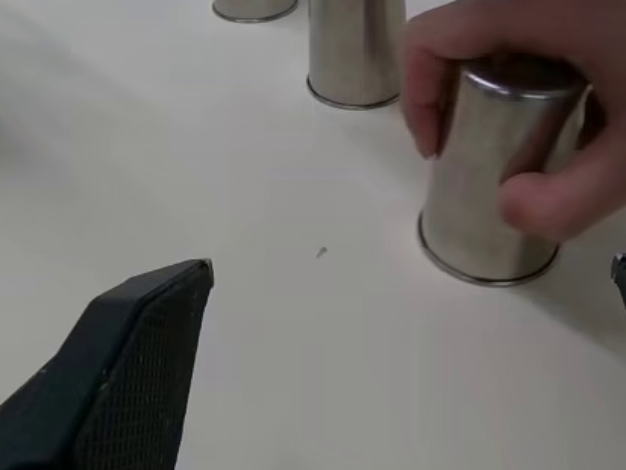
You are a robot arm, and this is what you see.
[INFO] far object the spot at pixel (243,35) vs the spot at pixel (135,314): spot at pixel (243,35)
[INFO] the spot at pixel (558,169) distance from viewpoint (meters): 0.189
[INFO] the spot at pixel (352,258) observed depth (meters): 0.239
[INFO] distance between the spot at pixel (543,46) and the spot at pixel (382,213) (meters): 0.105
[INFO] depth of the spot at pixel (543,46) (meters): 0.169
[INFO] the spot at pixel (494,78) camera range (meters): 0.176
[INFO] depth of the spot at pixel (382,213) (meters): 0.256
